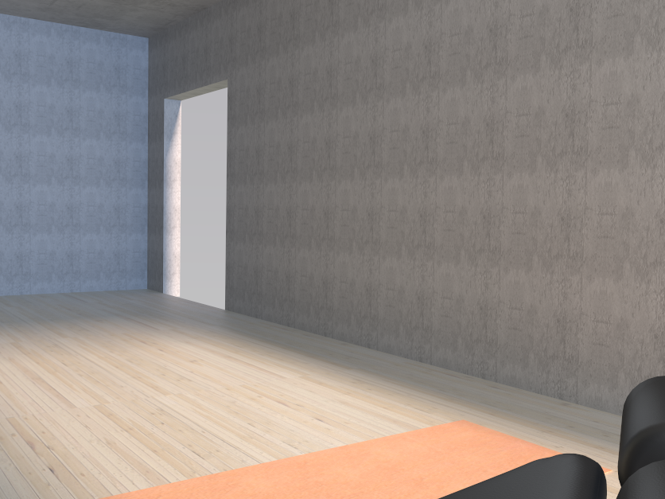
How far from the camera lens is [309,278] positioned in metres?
5.25

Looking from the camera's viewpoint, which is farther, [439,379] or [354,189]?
[354,189]

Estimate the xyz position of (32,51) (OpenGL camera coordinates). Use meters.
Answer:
(-3.01, 1.98, -7.05)

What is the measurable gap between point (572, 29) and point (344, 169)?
1.88 meters

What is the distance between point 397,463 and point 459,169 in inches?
78.0

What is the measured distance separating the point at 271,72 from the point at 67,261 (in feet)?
10.7

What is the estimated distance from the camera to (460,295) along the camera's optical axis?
401cm

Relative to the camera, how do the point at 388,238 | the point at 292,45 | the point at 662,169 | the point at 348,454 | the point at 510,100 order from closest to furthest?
1. the point at 348,454
2. the point at 662,169
3. the point at 510,100
4. the point at 388,238
5. the point at 292,45

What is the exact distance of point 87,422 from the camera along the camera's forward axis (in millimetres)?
2917

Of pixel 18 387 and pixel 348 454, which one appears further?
pixel 18 387

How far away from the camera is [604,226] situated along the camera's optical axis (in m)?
3.27

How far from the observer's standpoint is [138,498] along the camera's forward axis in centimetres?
216

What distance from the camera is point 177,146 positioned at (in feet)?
24.7

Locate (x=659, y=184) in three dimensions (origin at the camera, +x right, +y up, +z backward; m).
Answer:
(1.41, 0.28, -3.06)

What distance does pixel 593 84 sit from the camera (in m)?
3.31

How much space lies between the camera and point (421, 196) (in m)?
4.26

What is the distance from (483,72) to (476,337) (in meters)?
1.45

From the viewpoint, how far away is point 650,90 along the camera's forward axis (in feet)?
10.1

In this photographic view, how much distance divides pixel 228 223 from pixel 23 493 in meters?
4.21

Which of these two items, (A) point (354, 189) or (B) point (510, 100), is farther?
(A) point (354, 189)

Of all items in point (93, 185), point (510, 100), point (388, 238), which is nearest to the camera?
point (510, 100)

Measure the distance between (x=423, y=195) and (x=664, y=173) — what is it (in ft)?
4.88

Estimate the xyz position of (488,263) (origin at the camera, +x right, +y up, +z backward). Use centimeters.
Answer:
(85, -8, -384)
